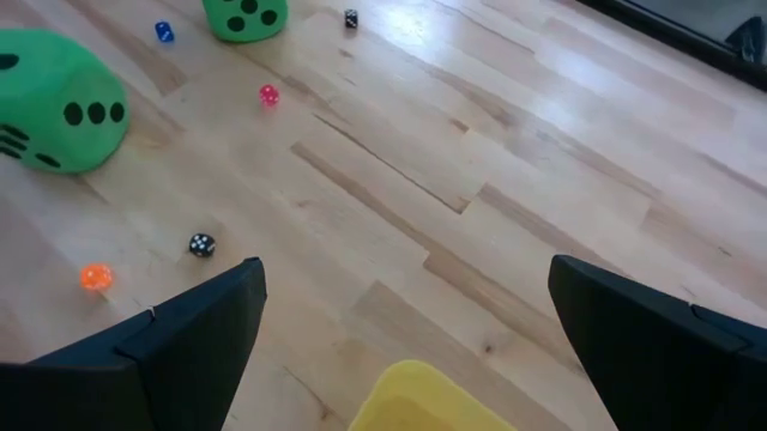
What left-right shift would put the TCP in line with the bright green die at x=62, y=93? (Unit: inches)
My estimate is 9.2 inches left.
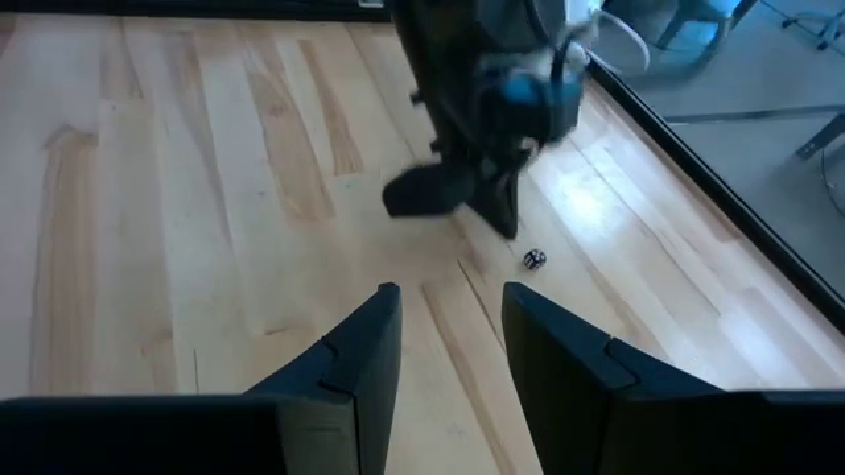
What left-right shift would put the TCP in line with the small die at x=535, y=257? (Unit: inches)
My estimate is 3.6 inches right.
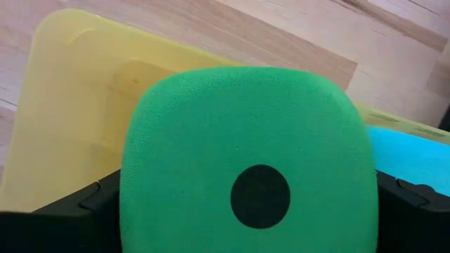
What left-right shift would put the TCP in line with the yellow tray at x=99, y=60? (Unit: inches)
My estimate is 4.1 inches left.
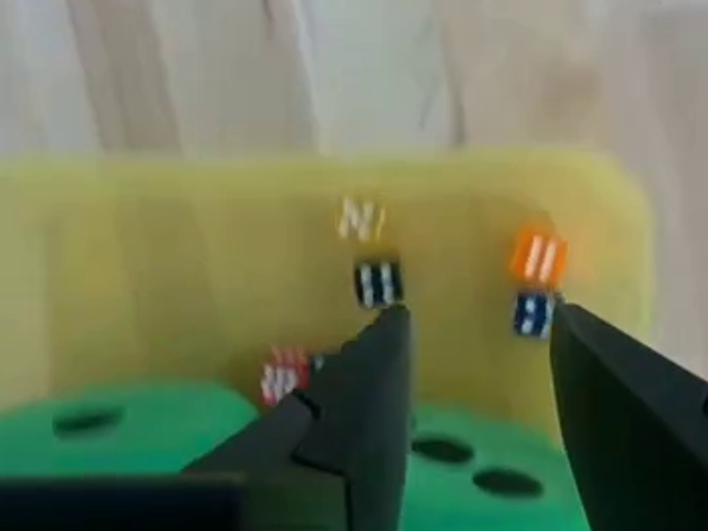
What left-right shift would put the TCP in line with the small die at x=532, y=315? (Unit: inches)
My estimate is 0.8 inches right.
